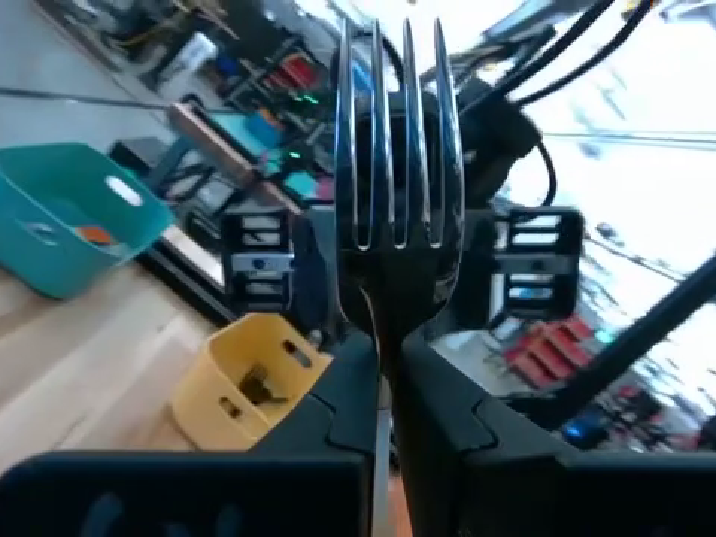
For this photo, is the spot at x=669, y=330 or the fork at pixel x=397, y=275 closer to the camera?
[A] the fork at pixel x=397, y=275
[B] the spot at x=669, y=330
A
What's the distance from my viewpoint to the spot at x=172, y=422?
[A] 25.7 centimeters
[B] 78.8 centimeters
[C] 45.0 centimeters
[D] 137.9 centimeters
C
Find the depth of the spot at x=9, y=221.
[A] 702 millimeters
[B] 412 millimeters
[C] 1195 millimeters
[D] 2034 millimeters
B
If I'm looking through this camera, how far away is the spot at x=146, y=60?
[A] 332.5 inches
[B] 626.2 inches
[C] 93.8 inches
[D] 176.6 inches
D
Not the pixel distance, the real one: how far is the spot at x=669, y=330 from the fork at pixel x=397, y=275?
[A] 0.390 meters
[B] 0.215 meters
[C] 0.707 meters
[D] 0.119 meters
C
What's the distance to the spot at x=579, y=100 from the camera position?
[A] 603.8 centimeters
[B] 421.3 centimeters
B
